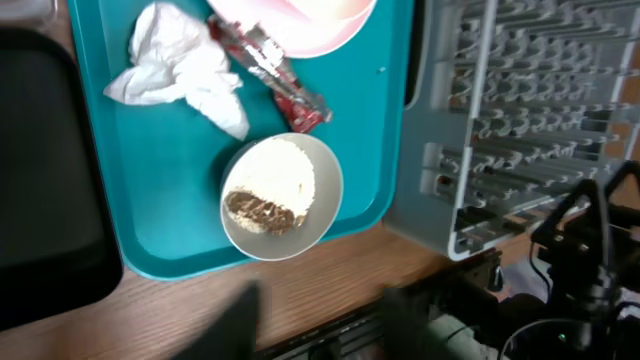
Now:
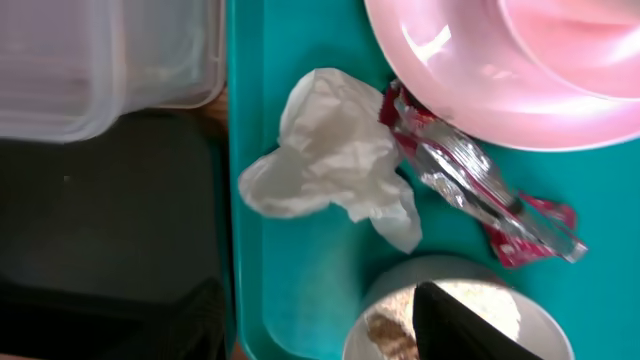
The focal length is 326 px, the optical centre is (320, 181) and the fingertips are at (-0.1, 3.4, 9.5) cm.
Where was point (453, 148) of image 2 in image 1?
[262, 47]
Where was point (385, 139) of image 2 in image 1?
[218, 48]
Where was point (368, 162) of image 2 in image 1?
[212, 63]
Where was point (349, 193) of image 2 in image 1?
[200, 84]
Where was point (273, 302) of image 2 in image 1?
[142, 216]
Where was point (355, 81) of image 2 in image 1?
[187, 13]
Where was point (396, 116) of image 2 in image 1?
[223, 32]
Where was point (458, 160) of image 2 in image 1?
[265, 55]
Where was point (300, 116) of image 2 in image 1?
[154, 35]
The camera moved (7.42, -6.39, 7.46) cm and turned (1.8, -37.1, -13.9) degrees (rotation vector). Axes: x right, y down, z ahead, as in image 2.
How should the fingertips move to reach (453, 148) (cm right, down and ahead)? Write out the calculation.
Match in image 1: (262, 47)
Lens distortion: small
With the camera's turn undone = (262, 47) rotated by (-1.8, 37.1, 13.9) degrees = (523, 59)
Parallax in y = 59 - 148 = -89 px
Pixels from centre = 59 - 181 = -122 px
Depth = (focal length × move down - pixels from centre × move ahead) / parallax = (326 × (-6.39) - (-122) × 7.46) / (-89) = (-2083.14 - (-910.12)) / (-89) = -1173.02 / (-89) = 13.2 cm
Right of the camera = (x - centre x) × depth / focal length = (453 - 320) × 13.2 / 326 = 5.4 cm
Down from the camera = (y - centre y) × depth / focal length = (148 - 181) × 13.2 / 326 = -1.3 cm
From the fingertips = (right, down, depth) - fingertips = (5.4, -1.3, 13.2) - (-0.1, 3.4, 9.5) = (5.5, -4.7, 3.7) cm
Would closing now pinch that exact spot? no
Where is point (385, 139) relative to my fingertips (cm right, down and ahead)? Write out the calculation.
Match in image 1: (218, 48)
Lens distortion: small
With the camera's turn undone = (218, 48) rotated by (-1.8, 37.1, 13.9) degrees = (471, 60)
Parallax in x = 471 - 385 = 86 px
Pixels from centre = 471 - 320 = 151 px
Depth = (focal length × move right - pixels from centre × move ahead) / parallax = (326 × 7.42 - 151 × 7.46) / 86 = (2418.92 - 1126.46) / 86 = 1292.46 / 86 = 15.0 cm
Right of the camera = (x - centre x) × depth / focal length = (385 - 320) × 15.0 / 326 = 3.0 cm
Down from the camera = (y - centre y) × depth / focal length = (139 - 181) × 15.0 / 326 = -1.9 cm
From the fingertips = (right, down, depth) - fingertips = (3.0, -1.9, 15.0) - (-0.1, 3.4, 9.5) = (3.1, -5.3, 5.5) cm
Would closing now pinch that exact spot? no
